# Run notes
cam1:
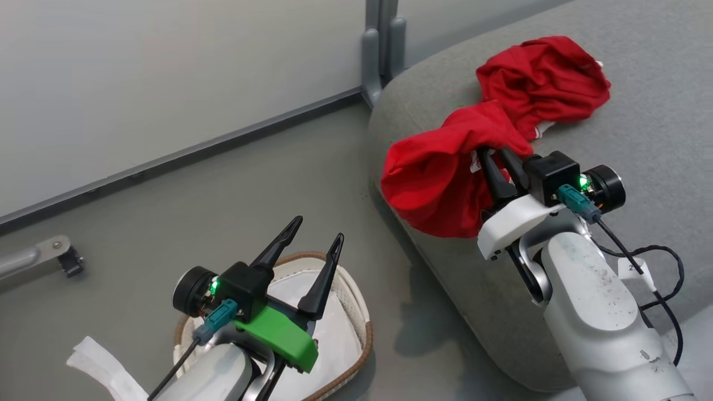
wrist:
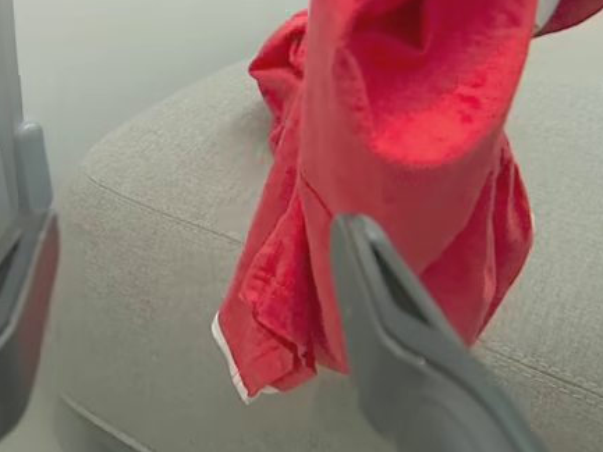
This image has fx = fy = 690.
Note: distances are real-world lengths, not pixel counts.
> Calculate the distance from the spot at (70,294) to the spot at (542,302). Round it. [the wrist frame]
33 centimetres
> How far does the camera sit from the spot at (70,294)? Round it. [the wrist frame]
52 centimetres
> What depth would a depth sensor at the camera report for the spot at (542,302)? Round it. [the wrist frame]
42 centimetres
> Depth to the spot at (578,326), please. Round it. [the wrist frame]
41 centimetres
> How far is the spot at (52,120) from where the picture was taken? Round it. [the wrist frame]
82 centimetres
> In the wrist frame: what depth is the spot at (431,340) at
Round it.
9 centimetres
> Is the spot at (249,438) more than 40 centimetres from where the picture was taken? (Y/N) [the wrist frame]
Y
